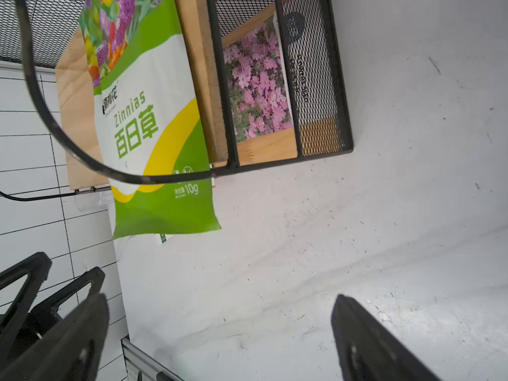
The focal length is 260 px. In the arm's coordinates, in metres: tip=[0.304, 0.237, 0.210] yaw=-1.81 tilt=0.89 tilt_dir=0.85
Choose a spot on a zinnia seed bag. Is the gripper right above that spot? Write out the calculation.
Zinnia seed bag: at (149, 130)
Spot straight below the gripper: (389, 211)
Offset right in the image ≈ -0.077 m
Offset up in the image ≈ 0.062 m
Image right, in the arm's axes = (cos(yaw), sin(yaw)) = (cos(-1.81), sin(-1.81)) = (-0.237, -0.972)
Image up, in the arm's axes = (-sin(yaw), cos(yaw)) = (0.972, -0.237)
Move = offset right × image right + offset up × image up = -0.077 × (-0.237, -0.972) + 0.062 × (0.972, -0.237) = (0.079, 0.060) m
Goal = tip + move = (0.304, 0.237) + (0.079, 0.060) = (0.383, 0.297) m
Distance to move = √(0.079² + 0.060²) = 0.099 m
Lined up (within 0.02 m)? 0.099 ≥ 0.02, so no
